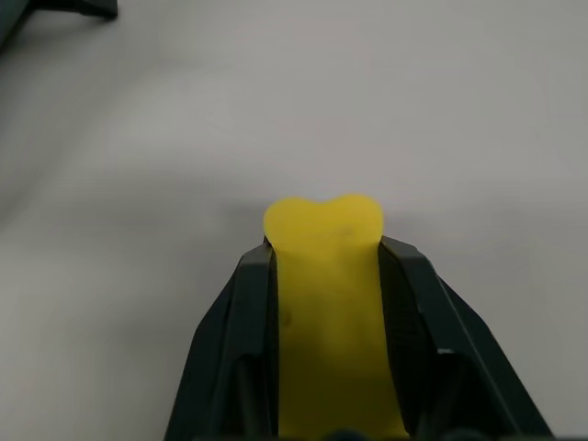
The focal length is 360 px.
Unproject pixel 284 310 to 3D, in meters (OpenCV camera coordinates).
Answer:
(-0.001, 0.022, 0.087)

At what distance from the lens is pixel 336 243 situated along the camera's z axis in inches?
3.69

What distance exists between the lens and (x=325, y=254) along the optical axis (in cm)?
9.2

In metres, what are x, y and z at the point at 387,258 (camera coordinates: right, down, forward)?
(0.023, 0.009, 0.085)

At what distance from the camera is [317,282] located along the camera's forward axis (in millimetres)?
89

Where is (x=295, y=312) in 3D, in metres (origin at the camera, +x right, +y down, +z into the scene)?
(0.002, 0.022, 0.088)

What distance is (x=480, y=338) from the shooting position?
6.3cm

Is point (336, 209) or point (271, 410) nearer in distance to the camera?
point (271, 410)

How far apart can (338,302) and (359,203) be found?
29 millimetres

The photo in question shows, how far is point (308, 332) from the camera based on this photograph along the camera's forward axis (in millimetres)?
87

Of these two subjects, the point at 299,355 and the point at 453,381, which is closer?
the point at 453,381

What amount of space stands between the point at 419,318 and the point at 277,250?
0.039m

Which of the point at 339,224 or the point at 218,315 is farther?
the point at 339,224

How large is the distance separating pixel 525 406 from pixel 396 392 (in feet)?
0.082

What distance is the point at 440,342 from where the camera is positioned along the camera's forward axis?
0.061 m

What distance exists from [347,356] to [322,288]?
17 mm

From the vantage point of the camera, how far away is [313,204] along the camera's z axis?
10.1 centimetres

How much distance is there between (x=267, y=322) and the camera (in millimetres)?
67

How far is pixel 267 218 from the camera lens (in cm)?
9.8

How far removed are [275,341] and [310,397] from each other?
19mm

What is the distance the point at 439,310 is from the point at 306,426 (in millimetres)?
40
